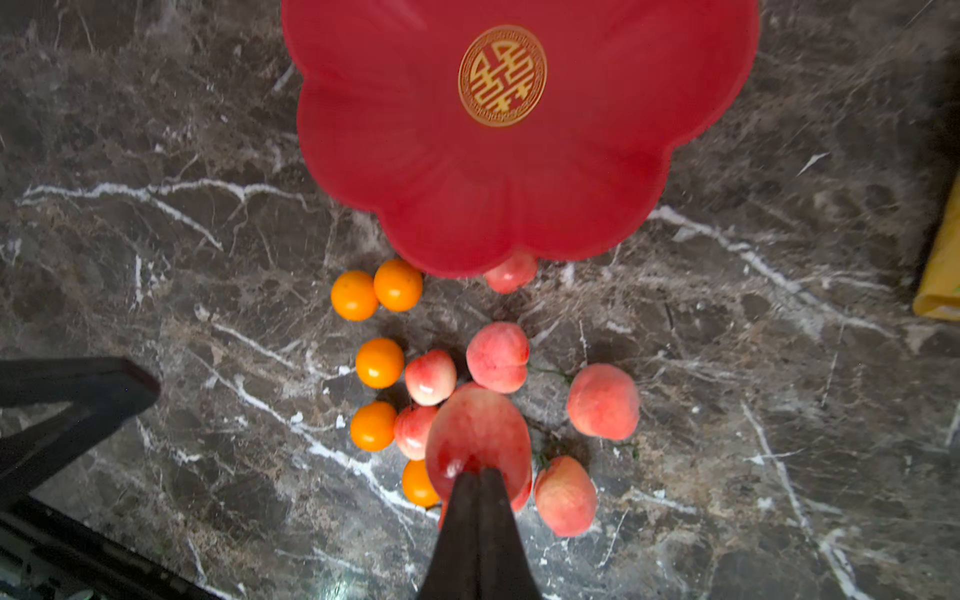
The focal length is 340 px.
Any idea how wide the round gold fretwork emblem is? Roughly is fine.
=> roughly 2 in
